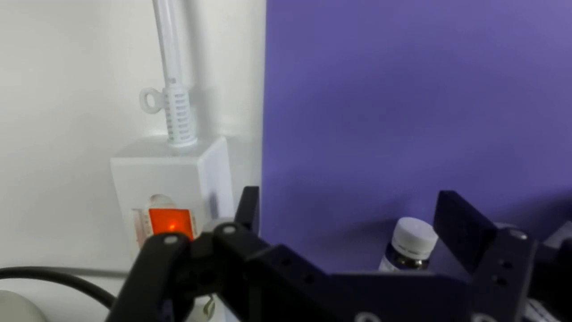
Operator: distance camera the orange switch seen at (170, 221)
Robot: 16.7 centimeters
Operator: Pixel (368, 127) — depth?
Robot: 17.5 centimeters
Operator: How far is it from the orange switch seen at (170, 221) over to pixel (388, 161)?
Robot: 12.0 centimeters
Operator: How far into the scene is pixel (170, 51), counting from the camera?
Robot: 15.2 centimeters
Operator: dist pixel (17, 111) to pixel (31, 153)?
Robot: 2.7 centimeters
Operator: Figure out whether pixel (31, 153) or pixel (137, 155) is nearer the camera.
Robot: Pixel (137, 155)
